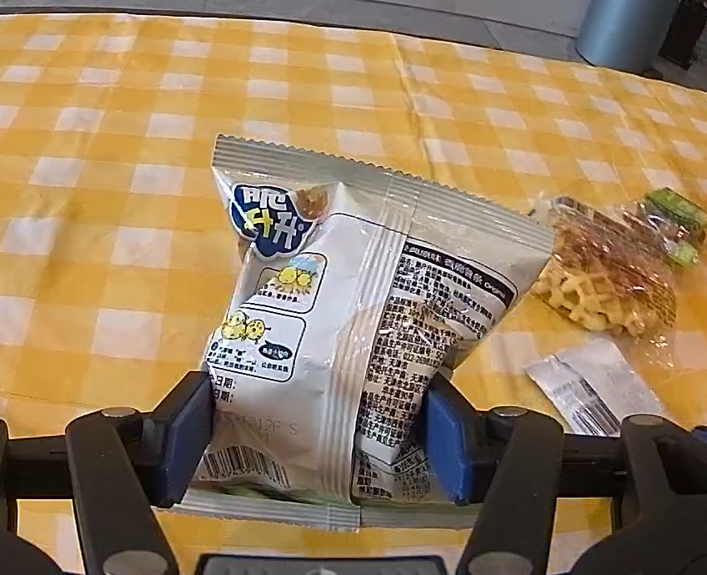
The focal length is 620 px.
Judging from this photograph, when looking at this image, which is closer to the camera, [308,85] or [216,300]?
[216,300]

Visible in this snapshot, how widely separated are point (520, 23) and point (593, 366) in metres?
1.58

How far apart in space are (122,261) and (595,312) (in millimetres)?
246

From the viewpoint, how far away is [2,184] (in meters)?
0.31

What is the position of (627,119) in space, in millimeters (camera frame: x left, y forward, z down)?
(-241, 497, -142)

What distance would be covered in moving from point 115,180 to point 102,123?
0.06 metres

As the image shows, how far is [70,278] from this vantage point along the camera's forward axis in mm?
276

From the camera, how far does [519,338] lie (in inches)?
12.24

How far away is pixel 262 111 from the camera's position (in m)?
0.40

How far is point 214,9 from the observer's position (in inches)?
54.06

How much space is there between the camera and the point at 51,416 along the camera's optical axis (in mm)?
228

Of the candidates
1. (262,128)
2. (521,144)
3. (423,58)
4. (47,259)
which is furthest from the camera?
(423,58)

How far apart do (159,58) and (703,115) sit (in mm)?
514

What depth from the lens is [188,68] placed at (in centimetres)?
42.1

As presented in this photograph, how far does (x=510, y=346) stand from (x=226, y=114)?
0.23 meters

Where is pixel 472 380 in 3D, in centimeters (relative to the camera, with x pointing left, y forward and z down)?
(-5.6, 28.8, 4.4)

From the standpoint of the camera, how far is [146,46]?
0.43 m

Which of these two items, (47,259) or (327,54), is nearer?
(47,259)

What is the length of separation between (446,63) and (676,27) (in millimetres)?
1685

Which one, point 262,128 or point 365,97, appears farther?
point 365,97

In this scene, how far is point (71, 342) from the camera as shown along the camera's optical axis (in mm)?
253

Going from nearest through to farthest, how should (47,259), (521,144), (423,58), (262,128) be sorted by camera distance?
1. (47,259)
2. (262,128)
3. (521,144)
4. (423,58)

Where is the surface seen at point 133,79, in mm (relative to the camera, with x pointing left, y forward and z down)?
(152, 400, -143)
